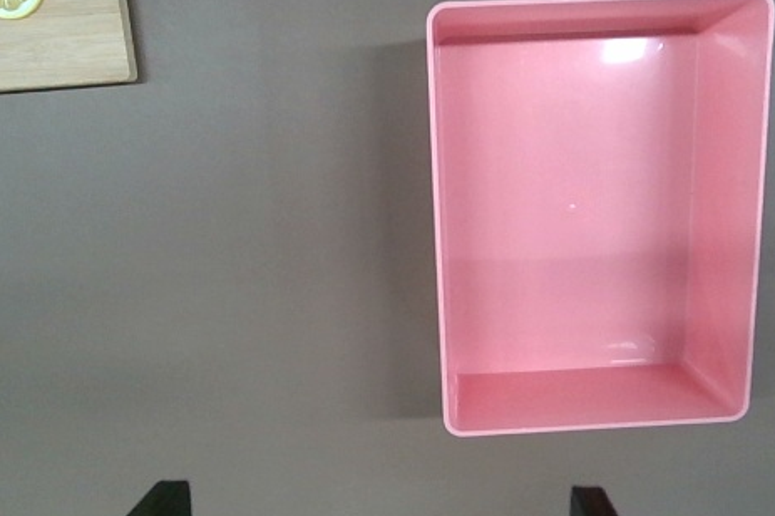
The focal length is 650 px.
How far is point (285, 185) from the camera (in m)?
0.56
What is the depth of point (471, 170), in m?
0.56
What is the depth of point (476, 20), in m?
0.48
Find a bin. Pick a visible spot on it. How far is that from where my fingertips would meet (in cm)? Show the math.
Where the fingertips would meet: pixel (386, 498), depth ≈ 16.4 cm
Bin: pixel (725, 193), depth ≈ 51.6 cm
Ahead = object depth − fingertip depth = 51.6 − 16.4 = 35.2 cm
Right of the fingertips ≈ 24.8 cm
Down from the fingertips ≈ -11.5 cm
Straight-line distance = √(ahead² + right² + down²) = √(35.2² + 24.8² + (-11.5)²) = 44.6 cm
